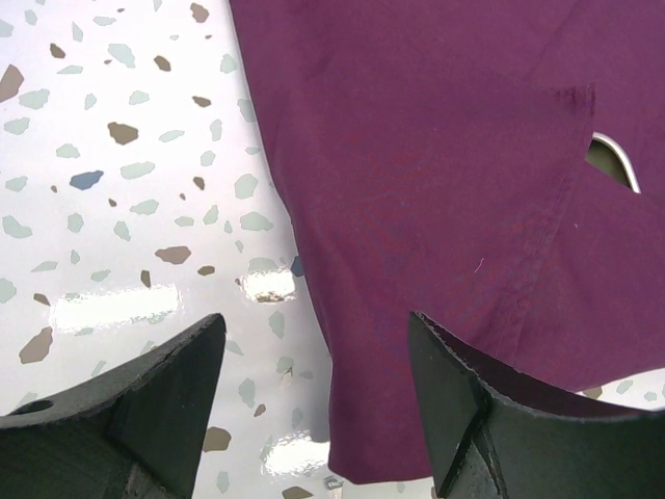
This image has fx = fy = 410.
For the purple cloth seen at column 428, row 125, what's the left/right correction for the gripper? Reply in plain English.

0.068 m to the right to line up with the purple cloth.

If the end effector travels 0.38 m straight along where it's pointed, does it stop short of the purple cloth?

No.

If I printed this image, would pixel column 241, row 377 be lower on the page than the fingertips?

Yes.

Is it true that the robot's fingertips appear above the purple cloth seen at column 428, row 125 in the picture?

No.

